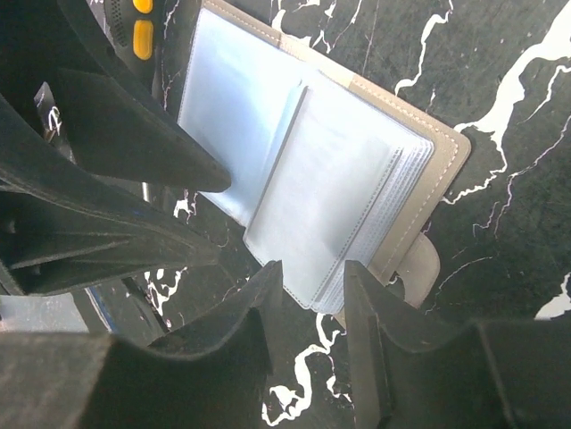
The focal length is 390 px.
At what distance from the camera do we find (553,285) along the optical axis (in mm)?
125

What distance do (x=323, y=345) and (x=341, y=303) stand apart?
36 millimetres

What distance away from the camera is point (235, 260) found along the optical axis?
0.24 meters

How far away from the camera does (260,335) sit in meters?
0.09

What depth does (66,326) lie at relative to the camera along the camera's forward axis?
0.51m

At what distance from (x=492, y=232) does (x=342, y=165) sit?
63 mm

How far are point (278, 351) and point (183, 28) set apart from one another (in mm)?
202

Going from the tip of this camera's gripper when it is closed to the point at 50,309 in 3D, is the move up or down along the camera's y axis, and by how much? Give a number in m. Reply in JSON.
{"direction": "down", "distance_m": 0.108}

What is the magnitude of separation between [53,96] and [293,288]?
0.443 ft

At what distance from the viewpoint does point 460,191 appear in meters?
0.14

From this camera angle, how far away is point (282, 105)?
7.08 inches

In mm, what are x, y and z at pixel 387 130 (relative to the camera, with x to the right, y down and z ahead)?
(39, -32, 144)

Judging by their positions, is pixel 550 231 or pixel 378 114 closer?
pixel 550 231

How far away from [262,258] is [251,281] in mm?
82

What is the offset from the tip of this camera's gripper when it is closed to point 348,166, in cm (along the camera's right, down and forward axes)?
(1.5, -4.0, 0.8)

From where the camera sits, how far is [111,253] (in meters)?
0.17

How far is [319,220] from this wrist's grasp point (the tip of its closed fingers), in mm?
30

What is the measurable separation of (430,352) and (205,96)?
0.640 ft

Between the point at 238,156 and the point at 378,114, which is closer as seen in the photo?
the point at 378,114

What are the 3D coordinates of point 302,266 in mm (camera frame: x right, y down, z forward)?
(9, 25, 183)

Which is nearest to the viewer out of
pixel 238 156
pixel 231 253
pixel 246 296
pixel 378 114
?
pixel 246 296

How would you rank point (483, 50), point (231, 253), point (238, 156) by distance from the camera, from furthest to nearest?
point (231, 253), point (238, 156), point (483, 50)

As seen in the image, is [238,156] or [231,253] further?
[231,253]

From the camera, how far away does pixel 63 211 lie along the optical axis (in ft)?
0.49

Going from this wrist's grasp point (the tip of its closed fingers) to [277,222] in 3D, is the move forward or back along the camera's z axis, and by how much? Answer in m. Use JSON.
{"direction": "forward", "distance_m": 0.041}

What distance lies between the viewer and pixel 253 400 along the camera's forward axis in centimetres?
8.0

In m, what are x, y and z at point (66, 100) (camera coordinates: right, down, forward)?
(-0.093, -0.048, 0.172)
